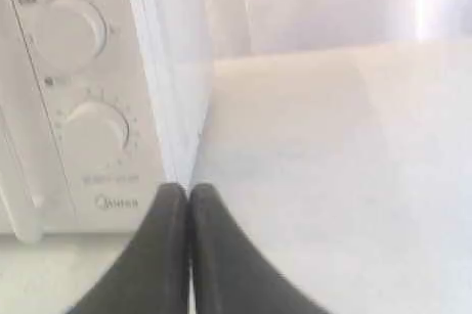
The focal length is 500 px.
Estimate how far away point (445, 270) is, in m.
0.349
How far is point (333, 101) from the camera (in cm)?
59.9
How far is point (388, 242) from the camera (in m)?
0.381
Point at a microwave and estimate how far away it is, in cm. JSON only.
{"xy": [32, 55], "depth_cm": 34.8}
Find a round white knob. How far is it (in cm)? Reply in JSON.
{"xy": [71, 30], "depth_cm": 33.2}
